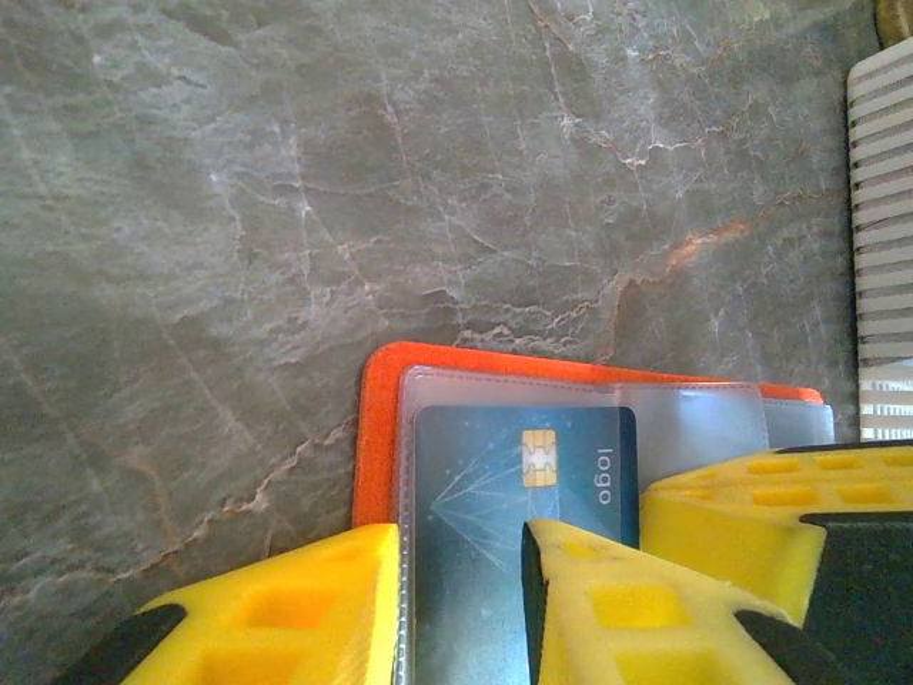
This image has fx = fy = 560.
Does the right side of the frame lie nearer to the long white tray seen at (885,214) than the left side does?
A. yes
B. no
A
If the camera pans left, does the long white tray seen at (885,214) leave the frame earlier or later than whatever is at the centre right now?
A. later
B. earlier
B
